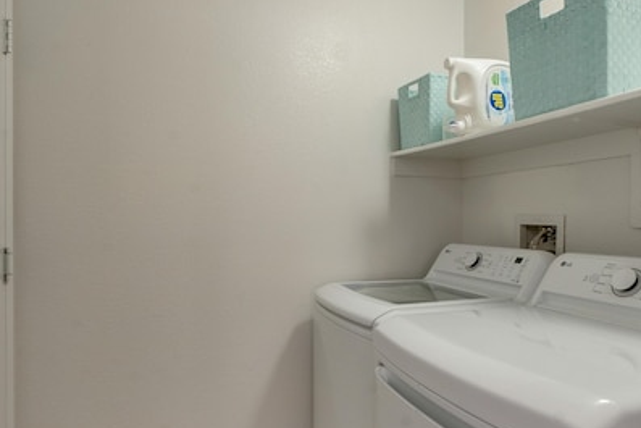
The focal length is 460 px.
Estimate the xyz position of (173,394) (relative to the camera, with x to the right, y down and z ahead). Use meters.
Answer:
(-0.55, 0.69, 1.78)

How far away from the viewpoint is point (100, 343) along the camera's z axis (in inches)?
67.6

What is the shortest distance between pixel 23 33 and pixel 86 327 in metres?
1.03

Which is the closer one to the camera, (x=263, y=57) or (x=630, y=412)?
(x=630, y=412)

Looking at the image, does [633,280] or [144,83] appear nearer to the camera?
[633,280]

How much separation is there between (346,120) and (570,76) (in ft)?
3.27

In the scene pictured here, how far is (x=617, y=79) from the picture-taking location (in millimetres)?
1046

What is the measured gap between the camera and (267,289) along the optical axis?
73.7 inches

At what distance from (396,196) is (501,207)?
0.46m

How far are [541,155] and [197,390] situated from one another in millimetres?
1575

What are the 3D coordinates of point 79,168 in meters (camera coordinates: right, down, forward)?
(-0.84, -0.16, 1.71)

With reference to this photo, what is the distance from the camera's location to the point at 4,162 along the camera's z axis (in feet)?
5.13

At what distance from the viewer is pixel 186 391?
1.79 m

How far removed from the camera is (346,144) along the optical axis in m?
1.98

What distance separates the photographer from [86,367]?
5.60 feet

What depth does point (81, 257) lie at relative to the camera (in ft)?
5.59

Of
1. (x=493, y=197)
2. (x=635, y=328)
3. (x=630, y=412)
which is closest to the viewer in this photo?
(x=630, y=412)

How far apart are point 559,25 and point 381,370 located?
39.1 inches

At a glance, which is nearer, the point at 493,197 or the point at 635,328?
the point at 635,328

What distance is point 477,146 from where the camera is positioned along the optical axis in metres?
1.70

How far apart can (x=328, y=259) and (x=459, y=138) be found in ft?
2.44

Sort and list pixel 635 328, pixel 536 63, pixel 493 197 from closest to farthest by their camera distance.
1. pixel 635 328
2. pixel 536 63
3. pixel 493 197

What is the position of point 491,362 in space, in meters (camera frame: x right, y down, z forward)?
(0.31, 0.26, 0.78)
